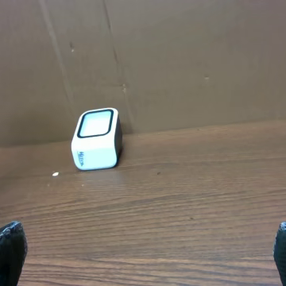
Sideways, where's the white scanner @ (95,139) compared to the fingertips?
Options: 10.7 cm to the right | 10.7 cm to the left
10.7 cm to the left
How far does the arm still need to advance before the fingertips are even with the white scanner @ (95,139)?
Options: 39.2 cm | 247.5 cm | 72.4 cm | 133.9 cm
39.2 cm
